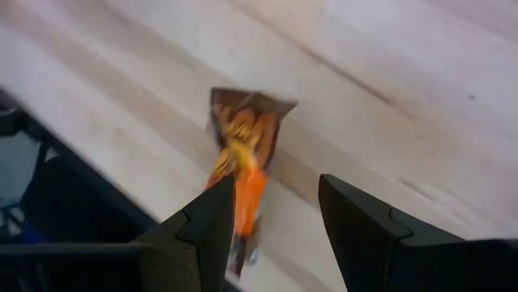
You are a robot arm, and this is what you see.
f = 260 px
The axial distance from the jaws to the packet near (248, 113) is 3.3cm.
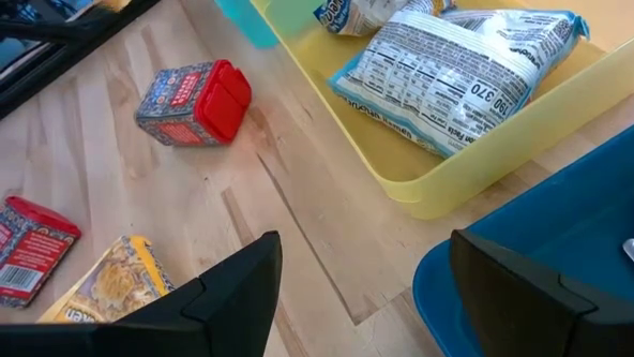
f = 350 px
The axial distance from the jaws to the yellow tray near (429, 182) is 5.7cm.
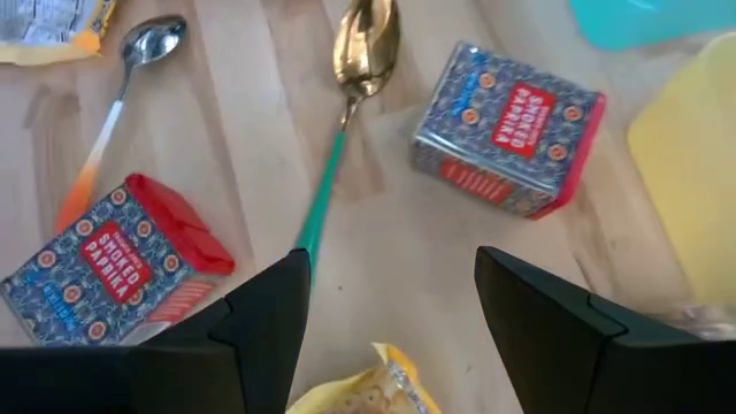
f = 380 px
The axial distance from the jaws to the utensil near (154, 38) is 17.0cm.
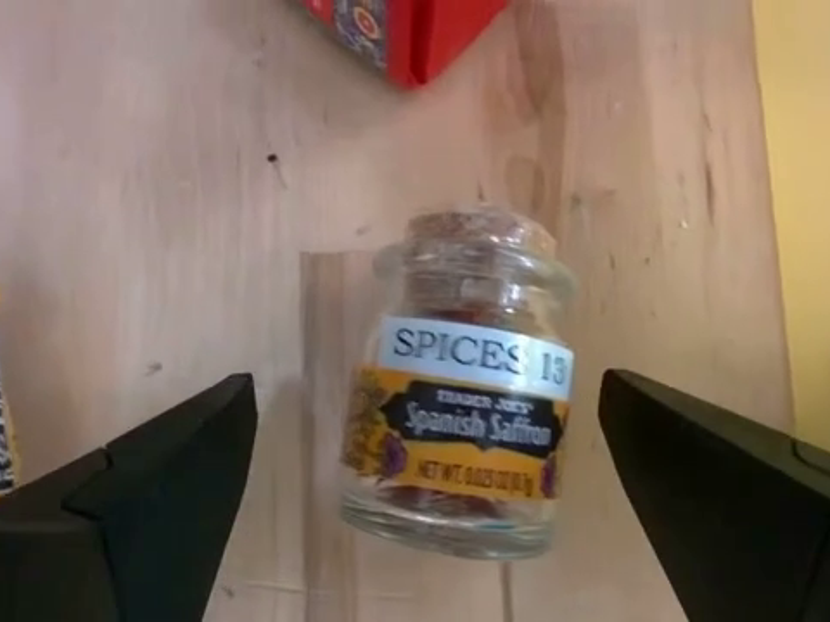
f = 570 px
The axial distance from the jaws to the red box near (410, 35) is 3.1cm.
